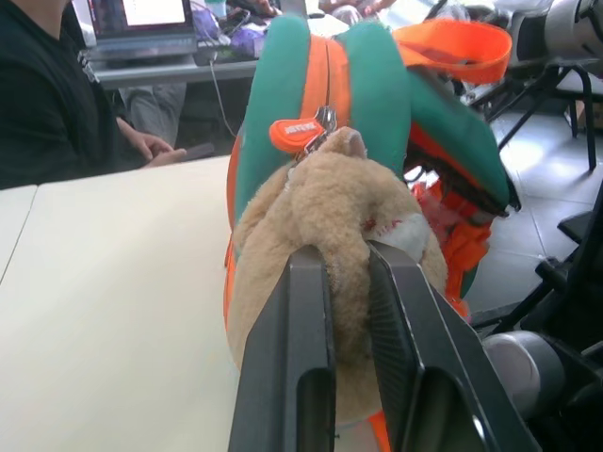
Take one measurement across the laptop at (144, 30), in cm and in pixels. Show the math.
True size: about 24.5 cm
Endpoints: (94, 30), (194, 30)
Size in the image = 194 - 94 = 100 px
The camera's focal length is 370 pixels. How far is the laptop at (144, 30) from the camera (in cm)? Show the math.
Depth = focal length * true size / size in the image = 370 * 24.5 / 100 = 90.7 cm
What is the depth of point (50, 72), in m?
0.733
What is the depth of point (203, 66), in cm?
95.1
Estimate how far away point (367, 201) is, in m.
0.100
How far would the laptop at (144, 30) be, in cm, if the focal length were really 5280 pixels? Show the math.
Depth = focal length * true size / size in the image = 5280 * 24.5 / 100 = 1293.6 cm
